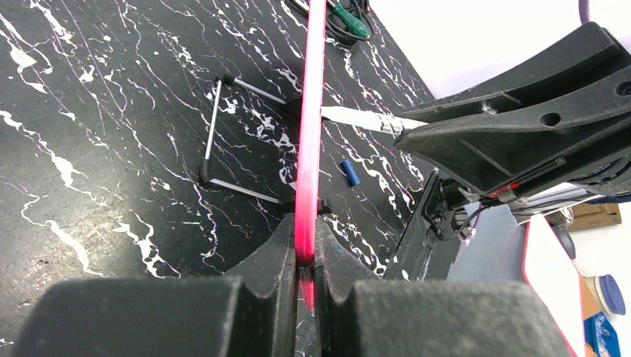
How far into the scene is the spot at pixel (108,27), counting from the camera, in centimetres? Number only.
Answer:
34.4
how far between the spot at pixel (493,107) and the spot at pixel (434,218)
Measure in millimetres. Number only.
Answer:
430
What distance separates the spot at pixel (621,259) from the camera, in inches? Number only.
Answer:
89.2
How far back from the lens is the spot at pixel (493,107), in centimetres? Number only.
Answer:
19.1
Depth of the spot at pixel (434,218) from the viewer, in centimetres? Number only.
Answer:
58.9
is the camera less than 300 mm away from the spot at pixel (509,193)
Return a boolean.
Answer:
True
